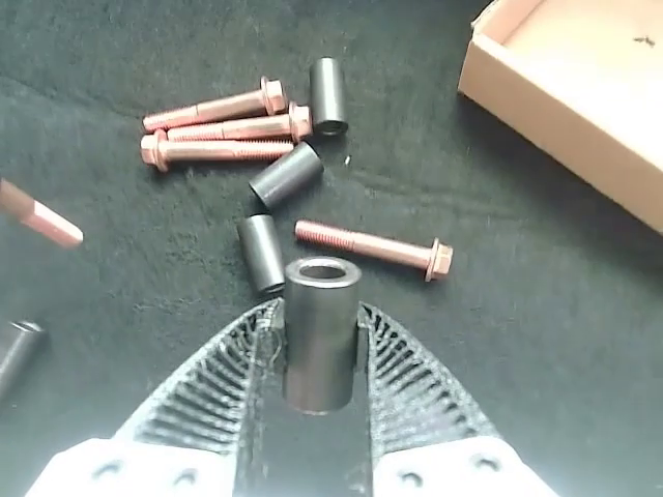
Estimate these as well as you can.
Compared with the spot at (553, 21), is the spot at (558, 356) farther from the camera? No.
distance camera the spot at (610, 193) Around 22.8 cm.
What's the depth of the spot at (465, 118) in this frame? 24.8 cm.
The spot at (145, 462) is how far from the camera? That's 7.5 cm.
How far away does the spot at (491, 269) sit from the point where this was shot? 22.6 cm from the camera.
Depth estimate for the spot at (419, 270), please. Depth: 22.8 cm.
